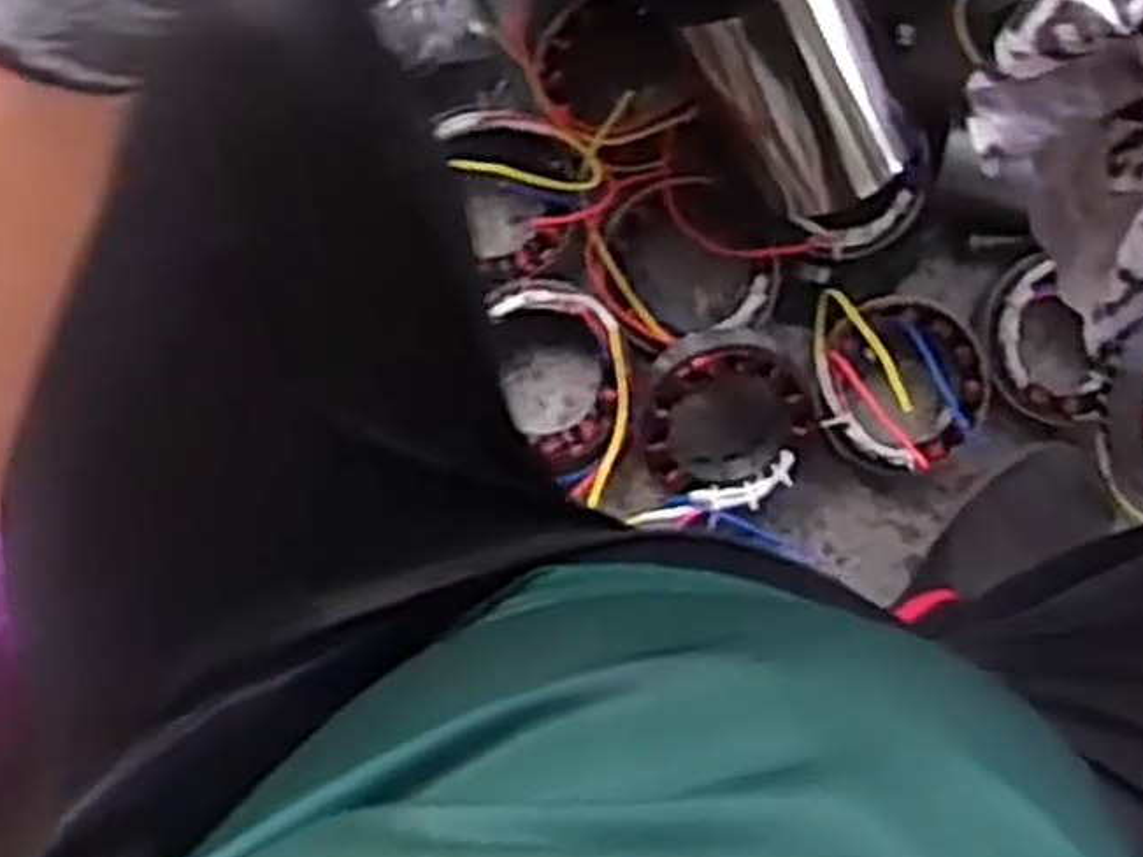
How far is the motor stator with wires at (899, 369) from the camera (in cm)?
88.7
